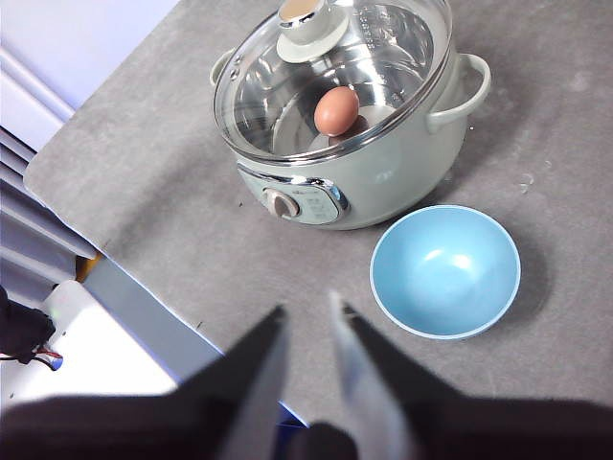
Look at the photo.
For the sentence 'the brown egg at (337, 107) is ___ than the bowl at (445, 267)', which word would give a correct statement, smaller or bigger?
smaller
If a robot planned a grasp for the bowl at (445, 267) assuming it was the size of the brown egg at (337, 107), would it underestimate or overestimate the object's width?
underestimate
